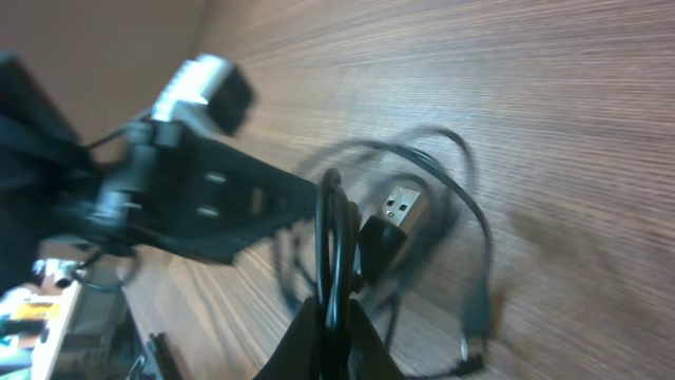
closer to camera: the spot at pixel (201, 137) or the spot at pixel (38, 336)?
Answer: The spot at pixel (201, 137).
Tell me the distance between the camera and the spot at pixel (518, 330). I need it in mm.
Answer: The camera is 196 millimetres from the spot at pixel (518, 330).
I need to know which of the spot at pixel (98, 30) and the spot at pixel (570, 216) is farther from the camera.
Answer: My answer is the spot at pixel (98, 30).
How far off is the spot at pixel (30, 172) from whoever took this picture (mm)?
Answer: 198 millimetres from the camera.
